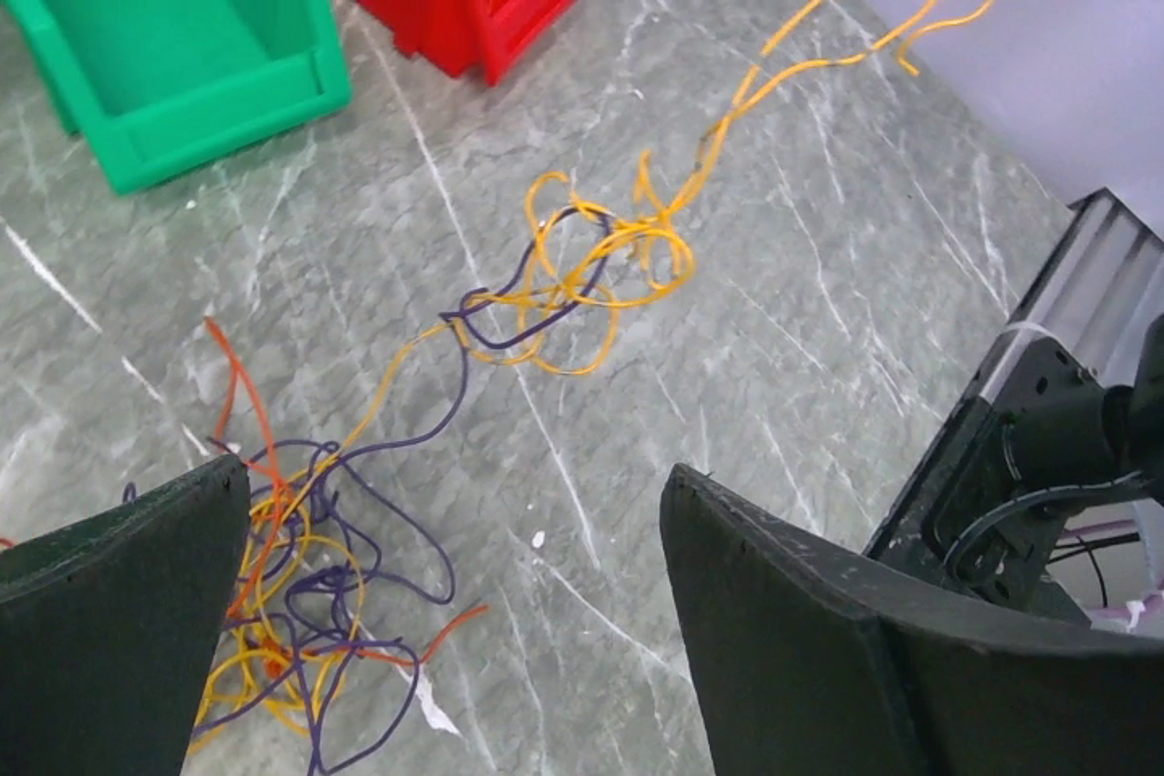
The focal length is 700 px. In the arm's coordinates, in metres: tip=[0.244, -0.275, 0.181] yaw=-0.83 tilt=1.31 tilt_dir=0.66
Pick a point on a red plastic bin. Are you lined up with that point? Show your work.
Red plastic bin: pixel (468, 33)
Where the gripper would land if lowered vertically: (353, 581)
Gap right in the picture ≈ 0.029 m
Gap up in the picture ≈ 0.276 m
Picture right, in the arm's axes = (cos(yaw), sin(yaw)) = (cos(-0.83), sin(-0.83)) = (0.675, -0.738)
Picture up, in the arm's axes = (-sin(yaw), cos(yaw)) = (0.738, 0.675)
Move = gap right × picture right + gap up × picture up = 0.029 × (0.675, -0.738) + 0.276 × (0.738, 0.675) = (0.223, 0.165) m
New position = tip + move = (0.244, -0.275) + (0.223, 0.165) = (0.467, -0.110) m
Length of the move = √(0.223² + 0.165²) = 0.277 m
Lined up (within 0.02 m)? 0.277 ≥ 0.02, so no
